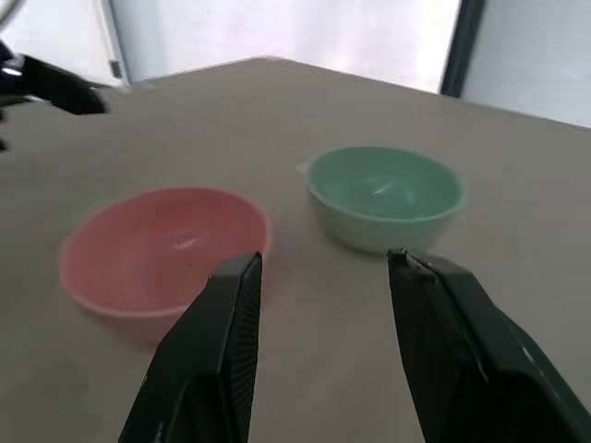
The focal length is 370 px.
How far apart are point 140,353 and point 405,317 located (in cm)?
18.6

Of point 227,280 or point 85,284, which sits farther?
point 85,284

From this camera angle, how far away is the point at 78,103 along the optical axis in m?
0.287

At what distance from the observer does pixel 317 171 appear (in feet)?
1.033

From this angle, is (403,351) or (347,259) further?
(347,259)

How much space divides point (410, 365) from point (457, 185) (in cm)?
25.1

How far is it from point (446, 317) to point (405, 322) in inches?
0.76

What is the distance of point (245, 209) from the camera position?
0.270 meters

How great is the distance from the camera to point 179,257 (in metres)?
0.275

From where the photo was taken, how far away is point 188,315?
2.68 inches

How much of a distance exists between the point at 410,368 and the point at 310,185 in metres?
0.216

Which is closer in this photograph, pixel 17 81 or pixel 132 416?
pixel 132 416

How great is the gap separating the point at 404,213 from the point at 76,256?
0.260 m

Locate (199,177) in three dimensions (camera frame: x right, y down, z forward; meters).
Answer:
(-0.102, -0.049, 0.407)

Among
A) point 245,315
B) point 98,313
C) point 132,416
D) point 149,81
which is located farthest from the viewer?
point 149,81

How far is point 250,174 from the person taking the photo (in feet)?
1.350

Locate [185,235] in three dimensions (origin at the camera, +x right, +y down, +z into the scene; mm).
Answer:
(-83, 11, 285)

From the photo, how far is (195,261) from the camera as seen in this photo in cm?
27.5

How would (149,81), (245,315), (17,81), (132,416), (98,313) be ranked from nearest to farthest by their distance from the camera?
(132,416), (245,315), (98,313), (17,81), (149,81)

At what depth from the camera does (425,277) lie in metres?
0.076

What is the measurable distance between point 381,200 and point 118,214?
224 millimetres

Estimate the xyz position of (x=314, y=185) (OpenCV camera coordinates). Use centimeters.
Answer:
(2.0, -2.9, 30.2)

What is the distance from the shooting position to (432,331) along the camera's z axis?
0.068 meters
